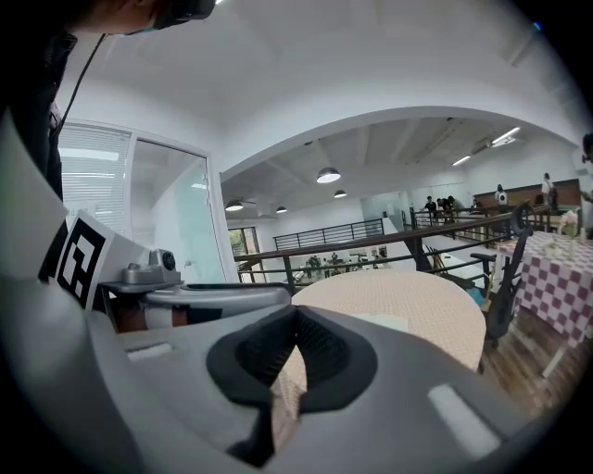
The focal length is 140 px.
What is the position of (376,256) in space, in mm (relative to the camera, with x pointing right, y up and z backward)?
(4678, -1221, -7571)

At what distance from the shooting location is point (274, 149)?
1.54 meters

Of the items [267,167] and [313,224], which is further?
[313,224]

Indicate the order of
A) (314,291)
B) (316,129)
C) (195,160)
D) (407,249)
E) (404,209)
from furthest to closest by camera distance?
(404,209), (407,249), (195,160), (316,129), (314,291)

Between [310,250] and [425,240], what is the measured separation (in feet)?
21.67

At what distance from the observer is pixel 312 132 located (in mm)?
1337

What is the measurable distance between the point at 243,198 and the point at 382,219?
6876 millimetres

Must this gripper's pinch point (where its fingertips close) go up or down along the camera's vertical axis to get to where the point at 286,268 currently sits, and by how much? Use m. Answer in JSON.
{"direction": "down", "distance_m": 0.329}

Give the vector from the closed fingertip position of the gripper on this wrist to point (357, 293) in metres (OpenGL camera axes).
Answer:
(0.371, -0.295, -0.675)

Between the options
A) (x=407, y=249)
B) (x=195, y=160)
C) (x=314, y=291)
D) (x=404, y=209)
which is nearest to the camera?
(x=314, y=291)

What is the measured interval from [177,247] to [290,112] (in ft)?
6.71

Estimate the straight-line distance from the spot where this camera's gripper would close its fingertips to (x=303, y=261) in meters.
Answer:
8.22

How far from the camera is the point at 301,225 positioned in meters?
8.16

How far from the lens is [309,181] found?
656.4cm

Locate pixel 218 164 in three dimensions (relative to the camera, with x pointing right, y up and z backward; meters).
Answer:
(-1.154, 1.049, -1.733)

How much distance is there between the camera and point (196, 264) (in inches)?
57.03

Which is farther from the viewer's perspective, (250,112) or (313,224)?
(313,224)

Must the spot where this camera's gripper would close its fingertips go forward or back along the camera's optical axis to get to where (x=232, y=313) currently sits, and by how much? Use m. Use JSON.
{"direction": "back", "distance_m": 0.021}

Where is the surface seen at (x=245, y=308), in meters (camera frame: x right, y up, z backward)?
(-0.038, -0.052, -0.091)

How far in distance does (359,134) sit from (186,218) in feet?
16.98

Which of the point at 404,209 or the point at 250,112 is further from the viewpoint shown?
the point at 404,209

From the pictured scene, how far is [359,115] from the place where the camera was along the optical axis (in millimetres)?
1078

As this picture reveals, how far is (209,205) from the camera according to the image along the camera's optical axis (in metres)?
1.64

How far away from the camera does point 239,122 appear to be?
1663 mm

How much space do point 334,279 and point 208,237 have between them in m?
1.59

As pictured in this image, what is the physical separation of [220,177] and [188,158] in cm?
57.6

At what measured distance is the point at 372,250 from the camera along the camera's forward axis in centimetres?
759.8
